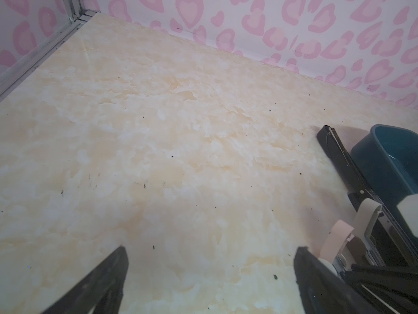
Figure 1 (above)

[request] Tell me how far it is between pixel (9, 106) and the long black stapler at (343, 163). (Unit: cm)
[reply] Around 56.5 centimetres
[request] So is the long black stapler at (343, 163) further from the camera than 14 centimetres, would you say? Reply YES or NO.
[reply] YES
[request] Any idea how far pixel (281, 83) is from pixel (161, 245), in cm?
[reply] Around 46.9 centimetres
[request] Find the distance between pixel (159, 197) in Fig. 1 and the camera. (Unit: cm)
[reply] Around 24.1 centimetres
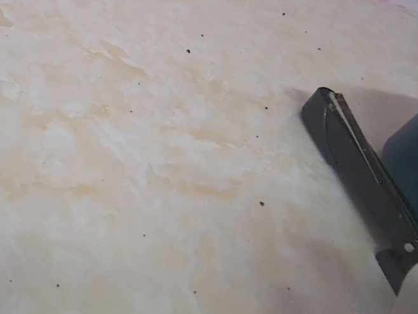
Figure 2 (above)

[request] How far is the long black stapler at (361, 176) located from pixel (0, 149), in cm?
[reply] Around 29.1 centimetres
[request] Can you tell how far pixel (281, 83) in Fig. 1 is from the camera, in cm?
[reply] Around 48.1 centimetres
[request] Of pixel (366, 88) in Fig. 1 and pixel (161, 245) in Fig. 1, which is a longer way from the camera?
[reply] Pixel (366, 88) in Fig. 1
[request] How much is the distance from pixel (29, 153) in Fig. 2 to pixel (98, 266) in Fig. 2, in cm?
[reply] Around 8.7 centimetres
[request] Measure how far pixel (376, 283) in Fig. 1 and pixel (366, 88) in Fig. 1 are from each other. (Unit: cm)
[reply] Around 65.9 centimetres
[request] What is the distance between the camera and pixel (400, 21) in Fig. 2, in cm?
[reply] Around 69.1 centimetres
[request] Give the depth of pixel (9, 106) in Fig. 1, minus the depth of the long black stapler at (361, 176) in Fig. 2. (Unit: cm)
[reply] -15.6 centimetres
